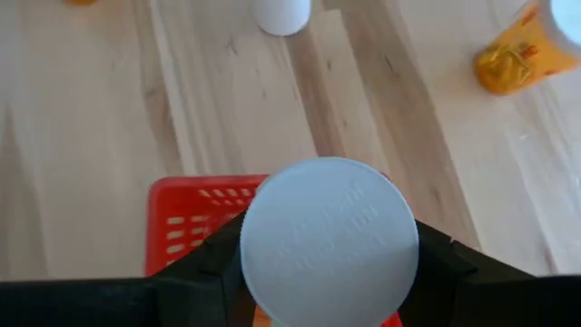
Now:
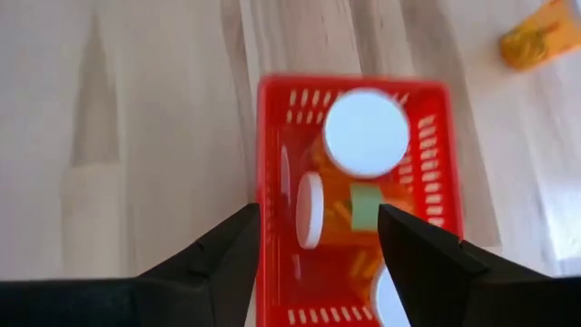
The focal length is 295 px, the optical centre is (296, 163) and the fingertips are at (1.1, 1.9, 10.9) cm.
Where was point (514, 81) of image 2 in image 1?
[497, 104]
